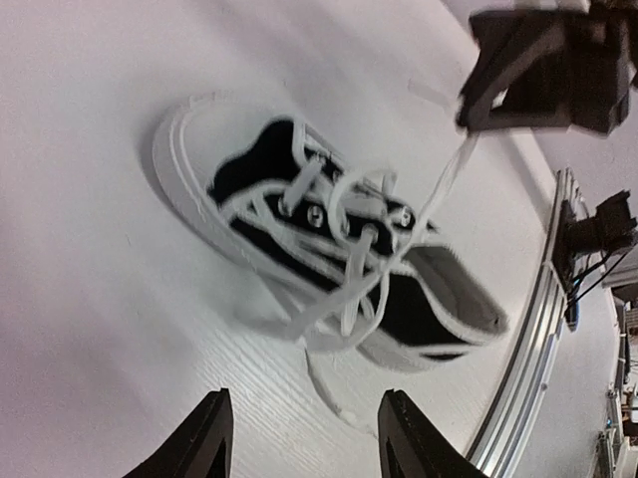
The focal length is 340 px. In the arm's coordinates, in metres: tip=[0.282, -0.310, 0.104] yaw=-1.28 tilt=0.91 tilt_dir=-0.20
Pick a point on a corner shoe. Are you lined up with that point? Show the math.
Corner shoe: at (251, 176)
Going straight down, the gripper lands at: (218, 373)
Offset right in the image ≈ -0.002 m
Offset up in the image ≈ 0.102 m
Image right, in the arm's axes = (cos(yaw), sin(yaw)) = (cos(-1.28), sin(-1.28)) = (0.287, -0.958)
Image up, in the arm's axes = (-sin(yaw), cos(yaw)) = (0.958, 0.287)
Move = offset right · image right + offset up · image up = -0.002 · (0.287, -0.958) + 0.102 · (0.958, 0.287) = (0.097, 0.031) m
Target = tip + move = (0.282, -0.310) + (0.097, 0.031) = (0.379, -0.279) m
Length of the move = √(0.097² + 0.031²) = 0.102 m
Lined up (within 0.02 m)? 0.102 ≥ 0.02, so no
